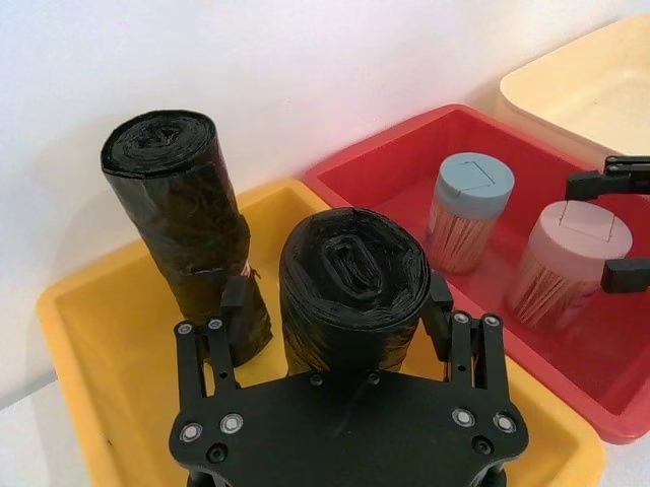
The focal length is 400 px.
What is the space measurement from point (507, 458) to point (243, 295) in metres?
0.108

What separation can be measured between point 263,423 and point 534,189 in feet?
1.037

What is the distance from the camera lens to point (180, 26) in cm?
20.3

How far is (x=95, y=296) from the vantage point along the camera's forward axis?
24.6 cm

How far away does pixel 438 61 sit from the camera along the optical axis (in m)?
0.343

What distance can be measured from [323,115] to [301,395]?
0.764ft

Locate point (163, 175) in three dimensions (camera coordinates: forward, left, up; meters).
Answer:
(0.148, 0.060, 0.026)

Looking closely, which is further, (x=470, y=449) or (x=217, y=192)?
(x=217, y=192)

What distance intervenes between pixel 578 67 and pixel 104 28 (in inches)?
20.36

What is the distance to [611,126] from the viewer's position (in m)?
0.480

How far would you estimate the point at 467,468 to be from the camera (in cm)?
9.2

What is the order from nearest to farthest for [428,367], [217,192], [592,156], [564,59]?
[217,192] < [428,367] < [592,156] < [564,59]

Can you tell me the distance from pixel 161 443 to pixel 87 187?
0.509ft

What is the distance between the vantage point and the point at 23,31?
167mm

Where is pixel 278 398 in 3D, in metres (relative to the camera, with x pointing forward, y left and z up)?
(0.109, 0.012, -0.042)

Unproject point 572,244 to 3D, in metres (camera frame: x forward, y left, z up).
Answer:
(0.229, -0.143, 0.000)

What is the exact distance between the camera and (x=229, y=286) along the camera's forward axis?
0.167 m

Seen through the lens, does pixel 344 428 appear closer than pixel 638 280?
Yes

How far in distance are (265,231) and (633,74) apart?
583 millimetres

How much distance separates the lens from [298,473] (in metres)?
0.090

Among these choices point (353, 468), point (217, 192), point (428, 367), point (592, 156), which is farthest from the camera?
point (592, 156)

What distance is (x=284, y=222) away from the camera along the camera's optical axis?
0.309m

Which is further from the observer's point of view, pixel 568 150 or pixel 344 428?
pixel 568 150
